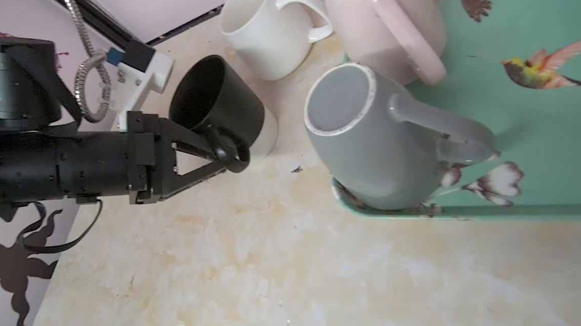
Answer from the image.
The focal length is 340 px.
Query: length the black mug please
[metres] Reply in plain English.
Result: Approximately 0.109 metres.
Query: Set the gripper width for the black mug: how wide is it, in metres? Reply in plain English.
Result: 0.068 metres
